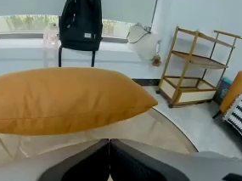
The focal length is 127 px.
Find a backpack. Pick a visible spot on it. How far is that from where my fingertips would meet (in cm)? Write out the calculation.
Where the fingertips would meet: at (114, 135), depth ≈ 11.0 cm
Backpack: at (81, 16), depth ≈ 87.6 cm
Forward = object depth - fingertip depth = 87.6 - 11.0 = 76.6 cm
Right of the fingertips ≈ -18.7 cm
Down from the fingertips ≈ -49.7 cm
Straight-line distance = √(forward² + right² + down²) = √(76.6² + (-18.7)² + (-49.7)²) = 93.2 cm
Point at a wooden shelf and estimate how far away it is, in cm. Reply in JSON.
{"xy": [197, 61], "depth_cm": 88.9}
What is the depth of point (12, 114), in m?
0.17
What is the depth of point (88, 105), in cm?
20.9
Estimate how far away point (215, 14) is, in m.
1.06
